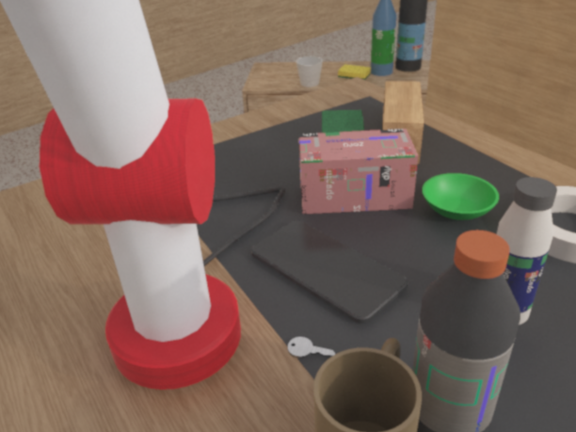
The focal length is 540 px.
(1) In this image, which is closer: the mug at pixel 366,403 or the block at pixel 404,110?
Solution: mug
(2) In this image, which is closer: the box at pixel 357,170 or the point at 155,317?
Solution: point at 155,317
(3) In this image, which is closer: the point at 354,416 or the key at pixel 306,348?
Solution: point at 354,416
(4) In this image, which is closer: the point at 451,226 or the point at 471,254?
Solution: point at 471,254
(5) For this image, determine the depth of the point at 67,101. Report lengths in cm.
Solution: 30.2
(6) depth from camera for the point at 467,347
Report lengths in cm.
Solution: 33.1
